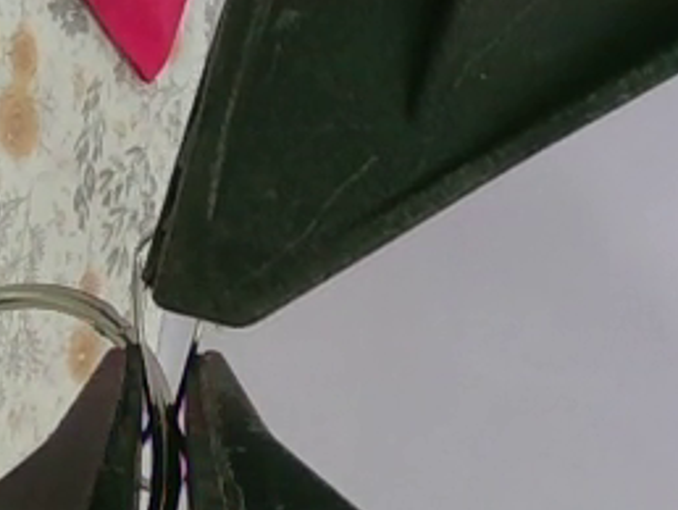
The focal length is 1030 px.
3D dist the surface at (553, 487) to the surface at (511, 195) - 20.7 cm
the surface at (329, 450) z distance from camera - 76.3 cm
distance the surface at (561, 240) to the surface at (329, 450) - 22.3 cm
